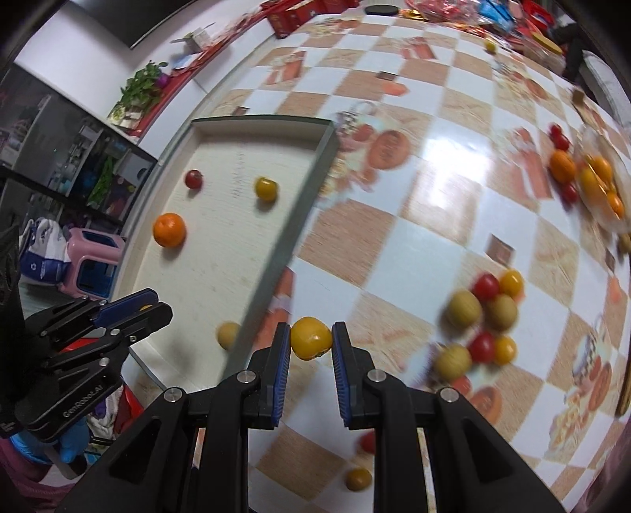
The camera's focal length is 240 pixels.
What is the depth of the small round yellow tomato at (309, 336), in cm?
12.6
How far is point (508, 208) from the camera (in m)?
0.154
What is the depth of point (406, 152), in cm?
19.4
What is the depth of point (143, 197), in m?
1.229
